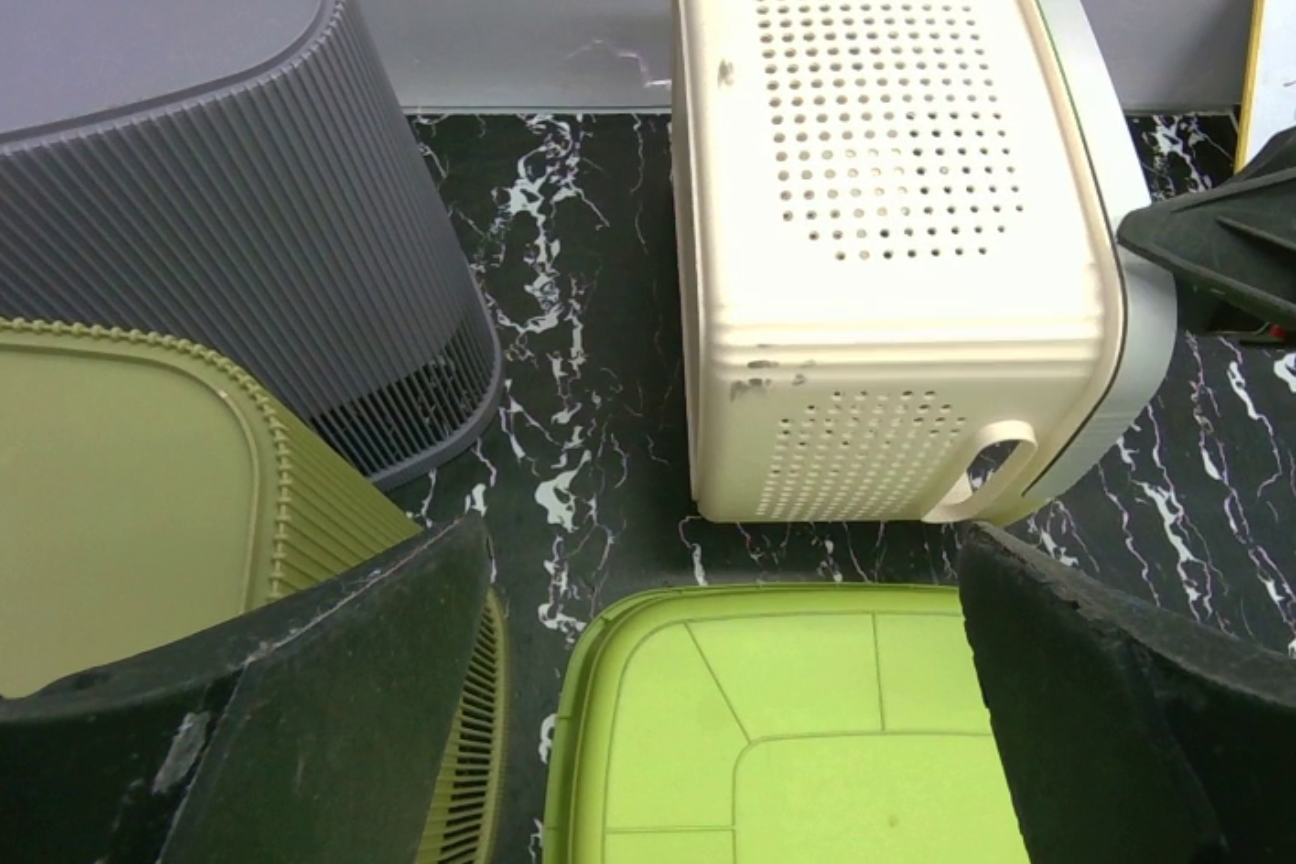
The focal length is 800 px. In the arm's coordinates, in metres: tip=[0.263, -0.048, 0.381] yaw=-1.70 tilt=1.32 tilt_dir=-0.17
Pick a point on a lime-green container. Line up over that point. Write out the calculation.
Lime-green container: pixel (775, 736)
Going straight down, the gripper lands at: (642, 706)
Gap right in the image ~ 0.069 m
Gap up in the image ~ -0.013 m
Image right, in the arm's axes = (cos(yaw), sin(yaw)) = (cos(-1.70), sin(-1.70)) = (-0.129, -0.992)
Image up, in the arm's axes = (-sin(yaw), cos(yaw)) = (0.992, -0.129)
Move = gap right * image right + gap up * image up = 0.069 * (-0.129, -0.992) + (-0.013) * (0.992, -0.129) = (-0.022, -0.067) m
Goal = tip + move = (0.263, -0.048) + (-0.022, -0.067) = (0.241, -0.115) m
Length of the move = sqrt((-0.022)**2 + (-0.067)**2) = 0.071 m
Lined up before the move (within 0.02 m)? 0.071 >= 0.02, so no
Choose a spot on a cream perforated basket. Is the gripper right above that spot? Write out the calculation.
Cream perforated basket: pixel (930, 323)
Going straight down, the gripper lands at: (642, 706)
Gap right in the image ~ 0.101 m
Gap up in the image ~ 0.131 m
Image right, in the arm's axes = (cos(yaw), sin(yaw)) = (cos(-1.70), sin(-1.70)) = (-0.129, -0.992)
Image up, in the arm's axes = (-sin(yaw), cos(yaw)) = (0.992, -0.129)
Move = gap right * image right + gap up * image up = 0.101 * (-0.129, -0.992) + 0.131 * (0.992, -0.129) = (0.117, -0.117) m
Goal = tip + move = (0.263, -0.048) + (0.117, -0.117) = (0.380, -0.165) m
Length of the move = sqrt(0.117**2 + (-0.117)**2) = 0.165 m
Lined up (within 0.02 m)? 0.165 >= 0.02, so no
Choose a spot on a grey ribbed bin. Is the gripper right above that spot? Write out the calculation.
Grey ribbed bin: pixel (209, 205)
Going straight down, the gripper lands at: (642, 706)
Gap right in the image ~ -0.183 m
Gap up in the image ~ 0.162 m
Image right, in the arm's axes = (cos(yaw), sin(yaw)) = (cos(-1.70), sin(-1.70)) = (-0.129, -0.992)
Image up, in the arm's axes = (-sin(yaw), cos(yaw)) = (0.992, -0.129)
Move = gap right * image right + gap up * image up = -0.183 * (-0.129, -0.992) + 0.162 * (0.992, -0.129) = (0.184, 0.161) m
Goal = tip + move = (0.263, -0.048) + (0.184, 0.161) = (0.447, 0.113) m
Length of the move = sqrt(0.184**2 + 0.161**2) = 0.244 m
Lined up (within 0.02 m)? 0.244 >= 0.02, so no
